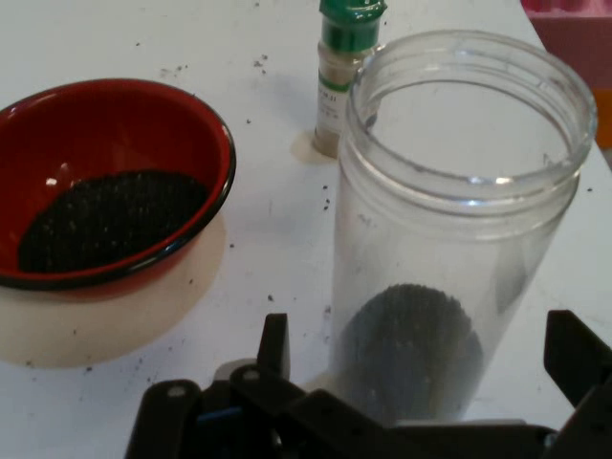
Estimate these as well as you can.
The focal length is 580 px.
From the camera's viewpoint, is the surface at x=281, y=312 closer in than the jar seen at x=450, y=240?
No
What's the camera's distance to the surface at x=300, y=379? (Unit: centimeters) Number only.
29.0
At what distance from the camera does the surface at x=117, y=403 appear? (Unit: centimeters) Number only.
28.5
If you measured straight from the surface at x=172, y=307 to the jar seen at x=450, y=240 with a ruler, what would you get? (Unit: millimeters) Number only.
215
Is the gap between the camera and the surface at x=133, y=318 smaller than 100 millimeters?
No
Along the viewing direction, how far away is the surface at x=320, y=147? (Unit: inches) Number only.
15.6
